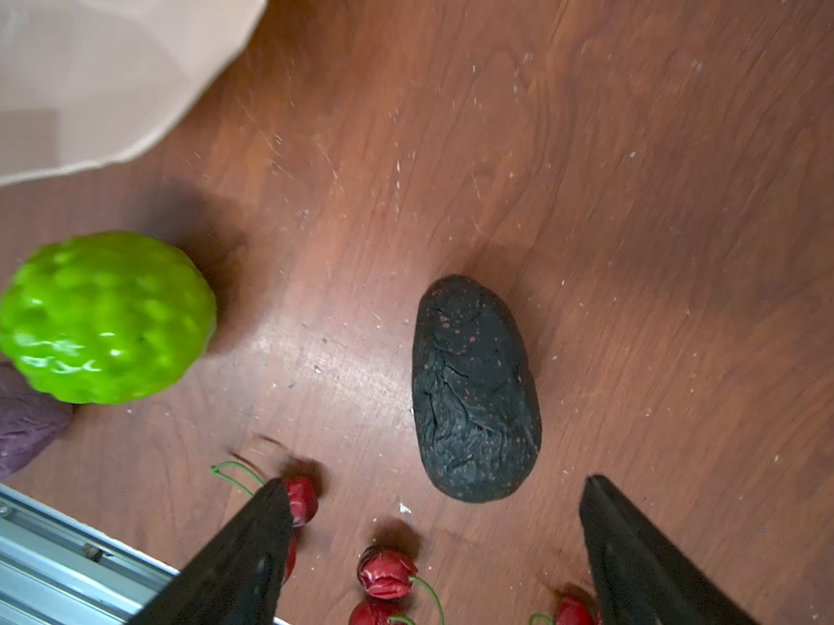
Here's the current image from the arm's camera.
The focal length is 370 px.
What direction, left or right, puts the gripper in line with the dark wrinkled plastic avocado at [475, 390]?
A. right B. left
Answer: A
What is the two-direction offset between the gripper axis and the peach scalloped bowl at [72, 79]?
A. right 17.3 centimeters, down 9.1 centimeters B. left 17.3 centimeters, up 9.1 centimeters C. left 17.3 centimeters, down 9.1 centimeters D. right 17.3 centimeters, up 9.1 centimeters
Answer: B
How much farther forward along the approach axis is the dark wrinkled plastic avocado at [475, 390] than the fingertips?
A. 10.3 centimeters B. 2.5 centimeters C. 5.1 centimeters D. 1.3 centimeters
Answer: C
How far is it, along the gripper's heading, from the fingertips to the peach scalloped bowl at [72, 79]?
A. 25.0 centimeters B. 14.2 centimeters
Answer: B
